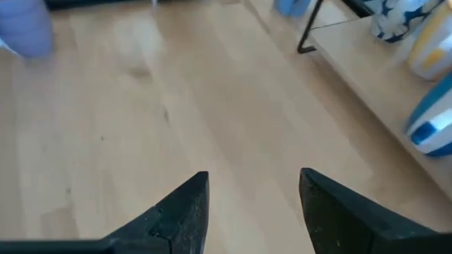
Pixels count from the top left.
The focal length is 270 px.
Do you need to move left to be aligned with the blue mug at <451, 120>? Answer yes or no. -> No.
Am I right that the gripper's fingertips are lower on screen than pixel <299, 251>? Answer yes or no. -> No.
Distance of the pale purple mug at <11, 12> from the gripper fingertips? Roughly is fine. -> ~16 in.
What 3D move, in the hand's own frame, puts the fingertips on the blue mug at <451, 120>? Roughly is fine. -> Right: 9 in, down: 1 in, forward: 7 in.
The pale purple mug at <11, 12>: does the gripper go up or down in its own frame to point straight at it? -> Up.
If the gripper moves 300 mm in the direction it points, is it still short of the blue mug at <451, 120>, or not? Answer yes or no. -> No.
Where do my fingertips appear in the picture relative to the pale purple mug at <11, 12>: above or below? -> Below.
